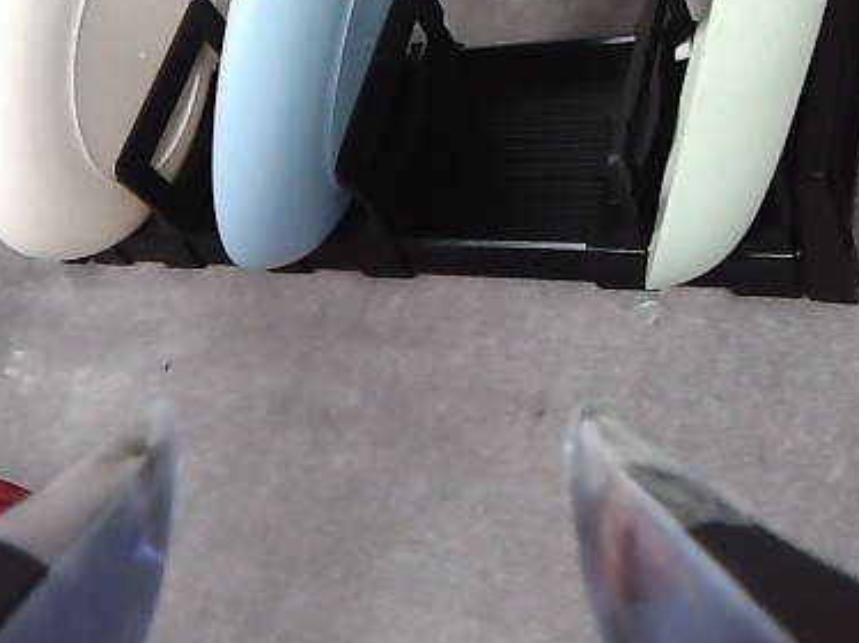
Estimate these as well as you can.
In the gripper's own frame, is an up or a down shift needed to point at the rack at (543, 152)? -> down
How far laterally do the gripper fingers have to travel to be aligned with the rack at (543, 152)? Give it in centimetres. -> right 7.3 cm
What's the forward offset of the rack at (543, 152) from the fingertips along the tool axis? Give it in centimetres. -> 31.8 cm
